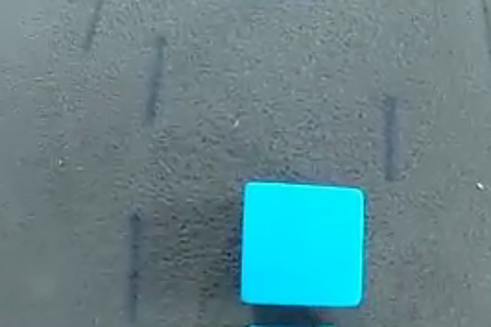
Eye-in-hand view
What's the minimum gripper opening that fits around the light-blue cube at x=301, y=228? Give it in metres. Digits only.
0.029
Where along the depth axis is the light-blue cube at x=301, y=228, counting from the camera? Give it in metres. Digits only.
0.095
